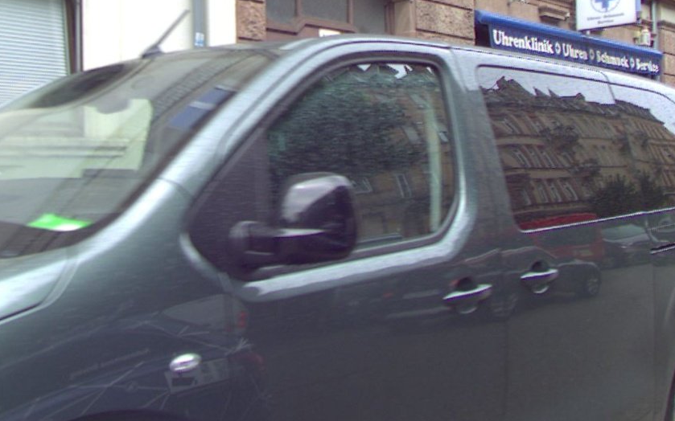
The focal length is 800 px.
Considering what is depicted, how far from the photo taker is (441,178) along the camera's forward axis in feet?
8.91

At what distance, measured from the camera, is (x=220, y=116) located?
192cm

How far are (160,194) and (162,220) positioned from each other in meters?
0.12

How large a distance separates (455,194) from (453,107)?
279 millimetres

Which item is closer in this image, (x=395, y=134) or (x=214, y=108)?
(x=214, y=108)

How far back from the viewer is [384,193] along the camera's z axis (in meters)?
2.92

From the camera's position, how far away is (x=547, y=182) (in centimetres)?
312

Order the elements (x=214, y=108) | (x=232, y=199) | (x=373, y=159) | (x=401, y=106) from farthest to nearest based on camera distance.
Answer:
1. (x=232, y=199)
2. (x=373, y=159)
3. (x=401, y=106)
4. (x=214, y=108)

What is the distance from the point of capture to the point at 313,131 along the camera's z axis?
2130 millimetres

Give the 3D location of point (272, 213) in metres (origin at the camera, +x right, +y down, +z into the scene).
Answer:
(-0.26, 0.01, 3.19)

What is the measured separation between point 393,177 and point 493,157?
0.35m

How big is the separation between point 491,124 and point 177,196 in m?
1.60

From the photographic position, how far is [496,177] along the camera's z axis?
2734 millimetres

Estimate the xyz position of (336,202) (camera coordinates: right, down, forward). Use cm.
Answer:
(-1, -3, 285)

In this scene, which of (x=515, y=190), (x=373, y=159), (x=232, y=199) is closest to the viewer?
(x=373, y=159)

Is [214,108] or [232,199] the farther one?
[232,199]

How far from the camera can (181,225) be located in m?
3.51

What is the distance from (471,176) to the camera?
265 cm

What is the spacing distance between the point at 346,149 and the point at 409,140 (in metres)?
0.34

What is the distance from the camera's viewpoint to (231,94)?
205 cm

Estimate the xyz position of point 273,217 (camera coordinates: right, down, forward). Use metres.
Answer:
(-0.26, 0.02, 3.19)

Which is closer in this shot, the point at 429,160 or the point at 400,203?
the point at 429,160

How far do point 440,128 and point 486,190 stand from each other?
0.24 meters
